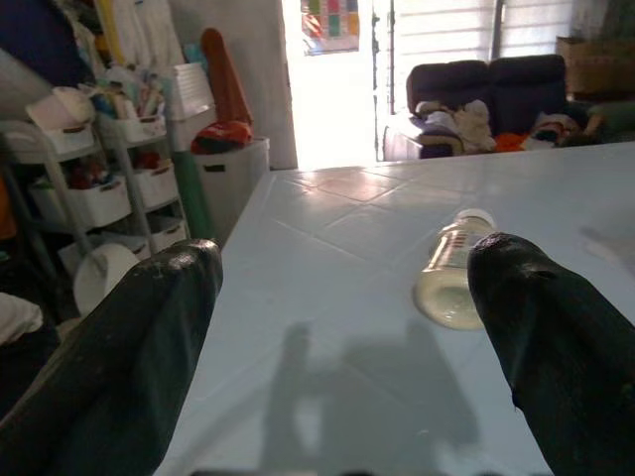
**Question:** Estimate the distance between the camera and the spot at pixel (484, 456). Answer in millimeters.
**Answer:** 196 mm.

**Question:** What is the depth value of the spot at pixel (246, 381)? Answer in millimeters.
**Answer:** 252 mm.

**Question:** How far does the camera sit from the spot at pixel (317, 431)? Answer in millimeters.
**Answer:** 216 mm.

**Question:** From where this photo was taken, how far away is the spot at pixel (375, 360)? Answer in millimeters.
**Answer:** 260 mm.

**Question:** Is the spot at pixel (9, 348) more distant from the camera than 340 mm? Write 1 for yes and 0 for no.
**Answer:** 1

